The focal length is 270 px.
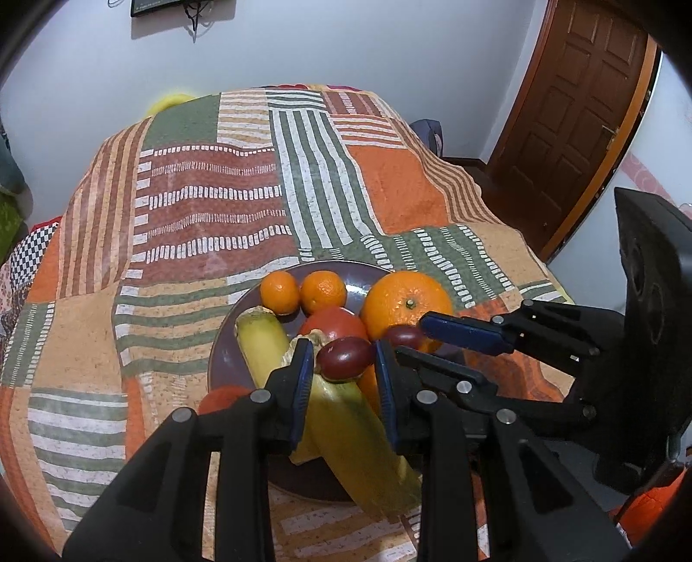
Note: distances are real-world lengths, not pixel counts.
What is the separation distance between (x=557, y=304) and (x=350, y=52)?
129.4 cm

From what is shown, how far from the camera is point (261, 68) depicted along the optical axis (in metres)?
0.80

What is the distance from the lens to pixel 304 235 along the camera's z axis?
281 millimetres

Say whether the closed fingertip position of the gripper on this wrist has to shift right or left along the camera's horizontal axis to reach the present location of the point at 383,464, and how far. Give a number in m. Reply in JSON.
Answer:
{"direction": "right", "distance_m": 0.018}

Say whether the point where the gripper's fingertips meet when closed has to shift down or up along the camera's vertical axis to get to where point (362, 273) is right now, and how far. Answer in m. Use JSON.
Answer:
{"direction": "up", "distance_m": 0.040}

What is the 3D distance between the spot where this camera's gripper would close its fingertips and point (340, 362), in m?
0.02

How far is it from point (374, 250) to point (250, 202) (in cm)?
15.9

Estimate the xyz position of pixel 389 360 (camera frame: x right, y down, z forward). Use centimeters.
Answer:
(1.7, 3.2, 9.9)

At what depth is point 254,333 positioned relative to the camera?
0.561 feet

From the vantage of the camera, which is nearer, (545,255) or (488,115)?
(545,255)

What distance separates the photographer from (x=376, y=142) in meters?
0.40

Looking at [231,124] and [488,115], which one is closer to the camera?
[231,124]

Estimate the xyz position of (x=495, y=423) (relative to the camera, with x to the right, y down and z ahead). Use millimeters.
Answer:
(45, 44, 63)

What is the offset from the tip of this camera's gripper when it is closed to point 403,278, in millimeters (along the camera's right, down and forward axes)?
(40, -35, 53)

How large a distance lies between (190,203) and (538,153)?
2.07 m

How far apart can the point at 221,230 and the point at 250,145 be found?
0.502 feet

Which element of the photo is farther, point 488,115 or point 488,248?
point 488,115

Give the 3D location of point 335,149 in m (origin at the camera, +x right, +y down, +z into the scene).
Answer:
(-0.017, -0.190, 0.359)

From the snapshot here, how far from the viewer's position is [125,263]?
21.8 cm

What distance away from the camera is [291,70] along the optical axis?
2.818 ft

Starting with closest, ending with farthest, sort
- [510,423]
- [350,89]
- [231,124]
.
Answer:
[510,423] → [231,124] → [350,89]

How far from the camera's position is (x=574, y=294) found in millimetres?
950

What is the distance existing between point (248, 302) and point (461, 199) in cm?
34.9

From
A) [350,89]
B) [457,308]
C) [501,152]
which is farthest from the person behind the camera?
[501,152]

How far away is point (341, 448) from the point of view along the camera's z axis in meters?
0.11

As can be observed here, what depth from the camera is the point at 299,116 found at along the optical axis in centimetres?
38.2

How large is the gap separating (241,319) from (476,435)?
16.2 centimetres
